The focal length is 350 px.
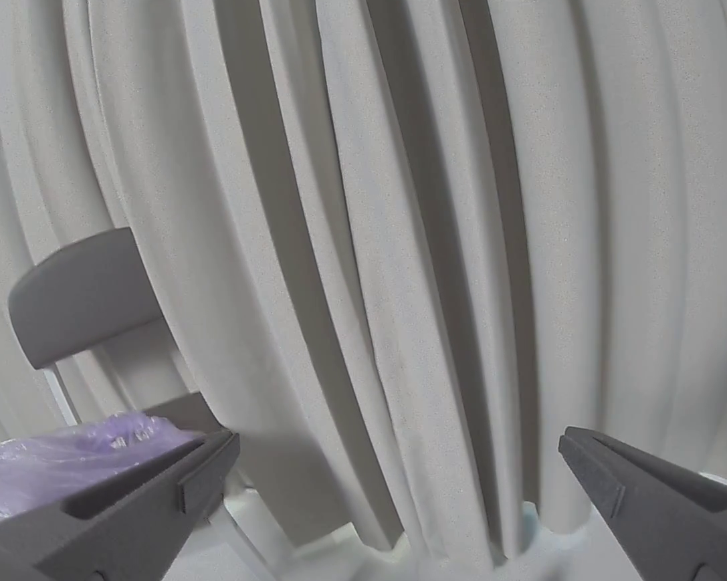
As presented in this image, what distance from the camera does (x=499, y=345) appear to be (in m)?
0.421

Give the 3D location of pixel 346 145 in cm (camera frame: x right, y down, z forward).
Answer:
(-2.2, -16.7, 38.0)

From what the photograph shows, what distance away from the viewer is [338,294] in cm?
44.3

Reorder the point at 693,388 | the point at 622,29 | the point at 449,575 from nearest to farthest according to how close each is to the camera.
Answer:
the point at 622,29 → the point at 693,388 → the point at 449,575

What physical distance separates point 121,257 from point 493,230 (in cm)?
68.3

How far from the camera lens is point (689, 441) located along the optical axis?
42.8 cm

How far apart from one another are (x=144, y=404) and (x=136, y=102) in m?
0.687

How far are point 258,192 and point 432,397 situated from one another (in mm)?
348

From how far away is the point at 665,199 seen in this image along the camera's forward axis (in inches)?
14.03

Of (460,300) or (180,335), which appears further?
(180,335)

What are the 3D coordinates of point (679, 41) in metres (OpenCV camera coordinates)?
(0.396, -0.312, 0.262)

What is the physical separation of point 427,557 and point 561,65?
92.2 centimetres

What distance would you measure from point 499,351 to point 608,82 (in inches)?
15.11

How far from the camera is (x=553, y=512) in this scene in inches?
22.53

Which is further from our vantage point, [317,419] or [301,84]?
[317,419]

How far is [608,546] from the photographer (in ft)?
1.704

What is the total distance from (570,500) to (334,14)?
2.840 feet

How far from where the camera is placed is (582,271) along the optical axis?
40.3cm

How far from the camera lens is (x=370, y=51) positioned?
0.983 feet

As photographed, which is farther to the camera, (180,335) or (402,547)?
(402,547)

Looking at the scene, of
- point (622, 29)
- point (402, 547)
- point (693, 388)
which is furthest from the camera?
point (402, 547)

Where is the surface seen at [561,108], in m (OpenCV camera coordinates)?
(0.235, -0.216, 0.340)

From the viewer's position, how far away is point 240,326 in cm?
57.5
